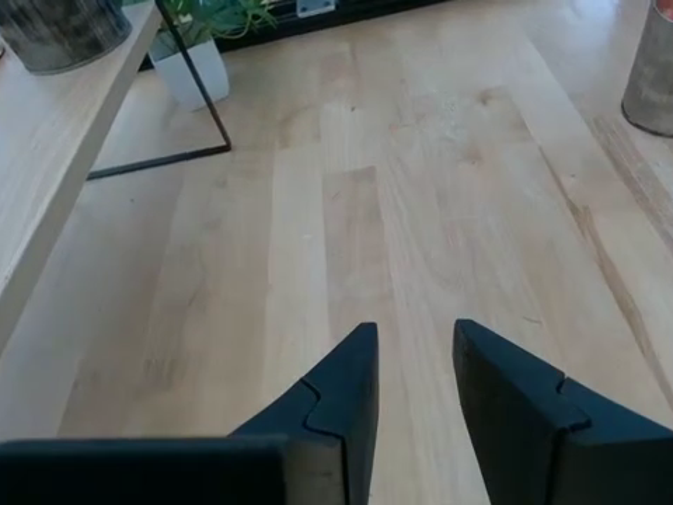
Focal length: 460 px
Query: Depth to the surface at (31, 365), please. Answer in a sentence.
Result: It's 360 millimeters away.
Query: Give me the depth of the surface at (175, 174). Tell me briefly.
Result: Close to 472 millimeters.
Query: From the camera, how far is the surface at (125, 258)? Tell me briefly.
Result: Around 410 millimeters.
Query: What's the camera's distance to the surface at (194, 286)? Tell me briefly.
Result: Depth: 371 millimeters.
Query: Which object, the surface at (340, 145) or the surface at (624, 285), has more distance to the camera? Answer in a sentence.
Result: It would be the surface at (340, 145).
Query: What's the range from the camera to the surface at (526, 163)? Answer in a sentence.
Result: Its depth is about 368 millimeters.
